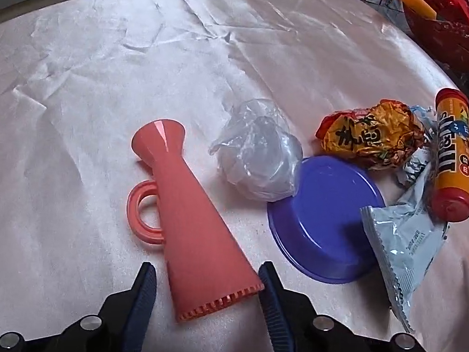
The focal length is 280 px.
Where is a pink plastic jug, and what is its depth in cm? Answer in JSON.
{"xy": [192, 225], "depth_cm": 11.6}
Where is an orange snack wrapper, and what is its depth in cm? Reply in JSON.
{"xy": [370, 137], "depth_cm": 13.8}
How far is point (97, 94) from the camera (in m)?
0.176
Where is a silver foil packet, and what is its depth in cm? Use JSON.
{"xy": [407, 248], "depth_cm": 11.1}
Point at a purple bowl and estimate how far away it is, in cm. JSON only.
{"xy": [324, 220], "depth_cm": 13.5}
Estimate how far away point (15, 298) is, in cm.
11.4
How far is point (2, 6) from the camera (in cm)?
79.9
